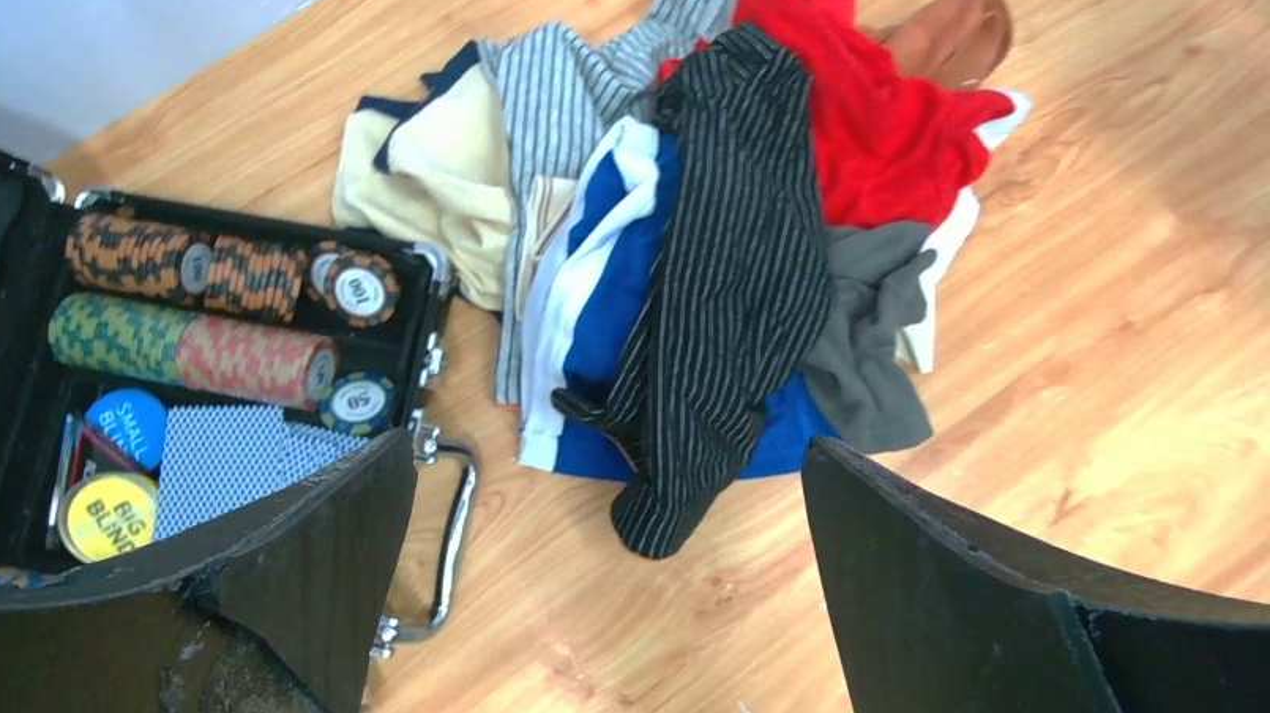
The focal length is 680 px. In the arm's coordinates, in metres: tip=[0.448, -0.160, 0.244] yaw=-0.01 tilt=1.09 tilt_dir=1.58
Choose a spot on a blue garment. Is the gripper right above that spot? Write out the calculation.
Blue garment: pixel (589, 456)
Spot straight below the gripper: (624, 482)
Offset right in the image ≈ -0.019 m
Offset up in the image ≈ 0.013 m
Image right, in the arm's axes = (cos(yaw), sin(yaw)) = (cos(-0.01), sin(-0.01)) = (1.000, -0.010)
Image up, in the arm's axes = (-sin(yaw), cos(yaw)) = (0.010, 1.000)
Move = offset right × image right + offset up × image up = -0.019 × (1.000, -0.010) + 0.013 × (0.010, 1.000) = (-0.019, 0.013) m
Target = tip + move = (0.448, -0.160) + (-0.019, 0.013) = (0.429, -0.147) m
Length of the move = √((-0.019)² + 0.013²) = 0.023 m
Lined up (within 0.02 m)? 0.023 ≥ 0.02, so no
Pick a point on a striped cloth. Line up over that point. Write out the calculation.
Striped cloth: pixel (732, 313)
Spot straight below the gripper: (624, 482)
Offset right in the image ≈ 0.050 m
Offset up in the image ≈ 0.076 m
Image right, in the arm's axes = (cos(yaw), sin(yaw)) = (cos(-0.01), sin(-0.01)) = (1.000, -0.010)
Image up, in the arm's axes = (-sin(yaw), cos(yaw)) = (0.010, 1.000)
Move = offset right × image right + offset up × image up = 0.050 × (1.000, -0.010) + 0.076 × (0.010, 1.000) = (0.051, 0.075) m
Target = tip + move = (0.448, -0.160) + (0.051, 0.075) = (0.499, -0.085) m
Length of the move = √(0.051² + 0.075²) = 0.091 m
Already lined up (within 0.02 m)? 0.091 ≥ 0.02, so no
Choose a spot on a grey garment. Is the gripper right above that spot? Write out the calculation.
Grey garment: pixel (570, 85)
Spot straight below the gripper: (624, 482)
Offset right in the image ≈ -0.029 m
Offset up in the image ≈ 0.207 m
Image right, in the arm's axes = (cos(yaw), sin(yaw)) = (cos(-0.01), sin(-0.01)) = (1.000, -0.010)
Image up, in the arm's axes = (-sin(yaw), cos(yaw)) = (0.010, 1.000)
Move = offset right × image right + offset up × image up = -0.029 × (1.000, -0.010) + 0.207 × (0.010, 1.000) = (-0.027, 0.207) m
Target = tip + move = (0.448, -0.160) + (-0.027, 0.207) = (0.421, 0.047) m
Length of the move = √((-0.027)² + 0.207²) = 0.209 m
Lined up (within 0.02 m)? 0.209 ≥ 0.02, so no
